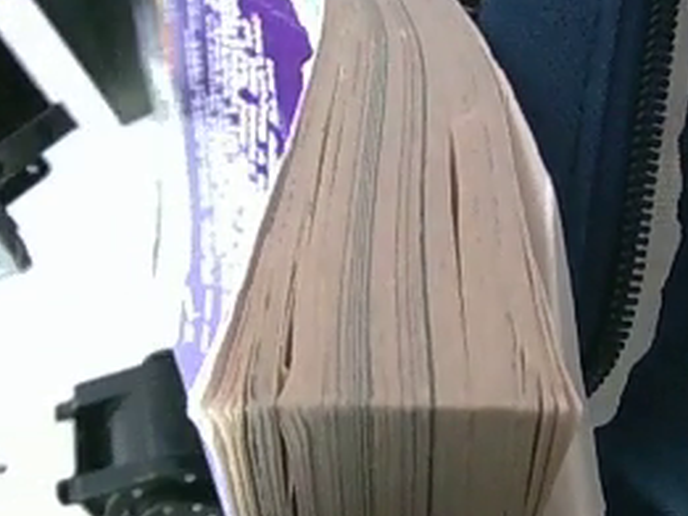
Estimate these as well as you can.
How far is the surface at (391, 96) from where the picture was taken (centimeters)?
10.6 centimeters

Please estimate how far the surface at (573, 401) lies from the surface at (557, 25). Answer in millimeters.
80 millimeters

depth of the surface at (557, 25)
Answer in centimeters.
14.6 centimeters

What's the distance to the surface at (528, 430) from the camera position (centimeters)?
8.1 centimeters

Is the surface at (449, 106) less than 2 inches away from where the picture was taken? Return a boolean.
False

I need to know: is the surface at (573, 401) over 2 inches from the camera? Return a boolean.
True

